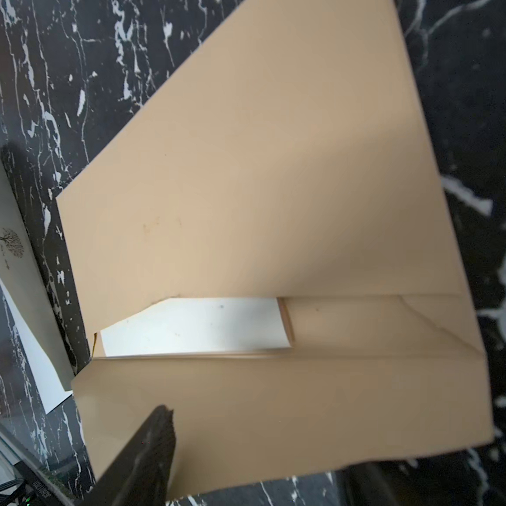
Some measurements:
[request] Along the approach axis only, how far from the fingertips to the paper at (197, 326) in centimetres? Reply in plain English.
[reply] 4.2 cm from the fingertips.
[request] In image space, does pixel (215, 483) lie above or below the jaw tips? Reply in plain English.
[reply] In the picture, pixel (215, 483) is below the jaw tips.
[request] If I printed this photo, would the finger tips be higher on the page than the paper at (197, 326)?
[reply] No.
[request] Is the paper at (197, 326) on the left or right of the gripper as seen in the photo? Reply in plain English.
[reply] Left, no doubt.
